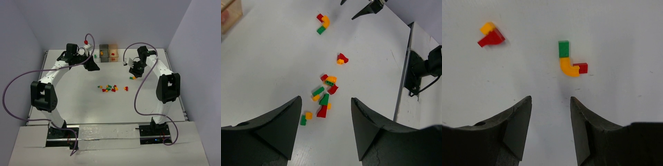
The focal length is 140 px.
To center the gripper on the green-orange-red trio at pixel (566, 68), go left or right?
right
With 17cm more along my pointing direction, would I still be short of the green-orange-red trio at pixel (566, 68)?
nope
